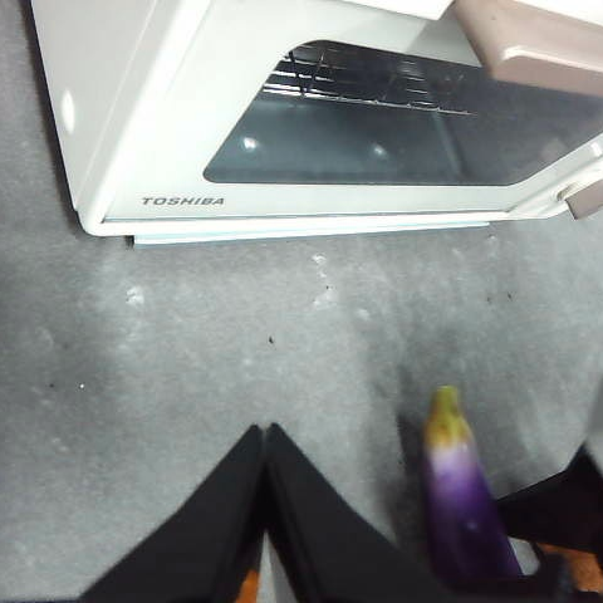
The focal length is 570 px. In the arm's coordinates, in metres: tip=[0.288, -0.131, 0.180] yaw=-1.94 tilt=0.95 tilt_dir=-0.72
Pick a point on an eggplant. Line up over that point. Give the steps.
Eggplant: at (470, 545)
Going straight down, the gripper lands at: (111, 534)
Offset right in the image ~ 0.180 m
Offset up in the image ~ 0.001 m
Image right, in the arm's axes = (cos(yaw), sin(yaw)) = (cos(-1.94), sin(-1.94)) = (-0.361, -0.933)
Image up, in the arm's axes = (-sin(yaw), cos(yaw)) = (0.933, -0.361)
Move = offset right * image right + offset up * image up = 0.180 * (-0.361, -0.933) + 0.001 * (0.933, -0.361) = (-0.064, -0.168) m
New position = tip + move = (0.288, -0.131) + (-0.064, -0.168) = (0.224, -0.299) m
Length of the move = sqrt((-0.064)**2 + (-0.168)**2) = 0.180 m
Lined up before the move (within 0.02 m)? 0.180 >= 0.02, so no
